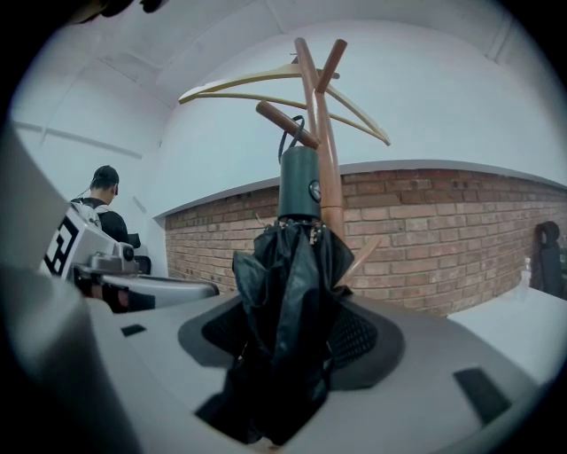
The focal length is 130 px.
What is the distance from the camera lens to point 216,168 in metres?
0.67

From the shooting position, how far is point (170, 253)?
1126mm

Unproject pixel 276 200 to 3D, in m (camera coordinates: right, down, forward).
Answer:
(-0.052, -0.130, 0.676)

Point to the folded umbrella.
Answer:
(288, 265)

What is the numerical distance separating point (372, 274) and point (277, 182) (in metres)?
0.58

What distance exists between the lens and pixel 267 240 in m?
0.09

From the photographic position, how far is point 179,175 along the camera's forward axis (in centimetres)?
85.4

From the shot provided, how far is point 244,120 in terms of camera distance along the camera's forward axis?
0.63 metres

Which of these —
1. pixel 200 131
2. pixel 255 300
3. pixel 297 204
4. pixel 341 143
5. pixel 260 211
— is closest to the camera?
pixel 255 300

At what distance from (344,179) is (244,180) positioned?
457mm

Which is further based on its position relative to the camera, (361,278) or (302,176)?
(361,278)

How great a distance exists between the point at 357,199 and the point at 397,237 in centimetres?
23.5

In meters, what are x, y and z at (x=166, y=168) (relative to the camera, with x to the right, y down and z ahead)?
(-1.163, -0.564, 0.979)

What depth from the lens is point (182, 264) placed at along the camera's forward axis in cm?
101.4

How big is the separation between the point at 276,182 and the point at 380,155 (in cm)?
42.7

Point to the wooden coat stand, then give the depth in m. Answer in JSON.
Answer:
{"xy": [330, 176], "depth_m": 0.150}

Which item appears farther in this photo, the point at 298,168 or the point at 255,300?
the point at 298,168

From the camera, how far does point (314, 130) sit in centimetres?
15.3

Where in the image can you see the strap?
(290,135)

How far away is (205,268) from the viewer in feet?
2.88
